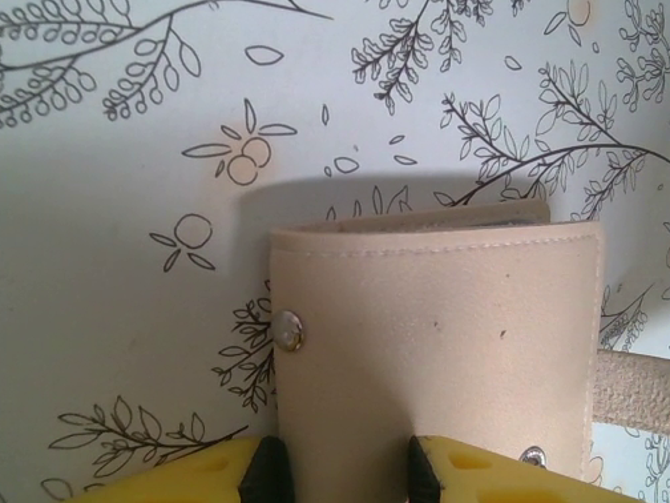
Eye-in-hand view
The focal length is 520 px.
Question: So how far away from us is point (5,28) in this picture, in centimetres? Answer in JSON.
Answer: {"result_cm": 6.6}

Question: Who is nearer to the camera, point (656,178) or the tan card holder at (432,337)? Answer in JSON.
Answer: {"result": "tan card holder at (432,337)"}

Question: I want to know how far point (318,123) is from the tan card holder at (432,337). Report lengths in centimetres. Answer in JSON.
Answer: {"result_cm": 4.2}

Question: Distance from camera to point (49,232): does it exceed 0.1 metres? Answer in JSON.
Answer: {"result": false}

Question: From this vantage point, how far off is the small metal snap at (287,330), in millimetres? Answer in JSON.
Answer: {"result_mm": 84}

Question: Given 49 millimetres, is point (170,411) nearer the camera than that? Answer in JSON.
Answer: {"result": false}

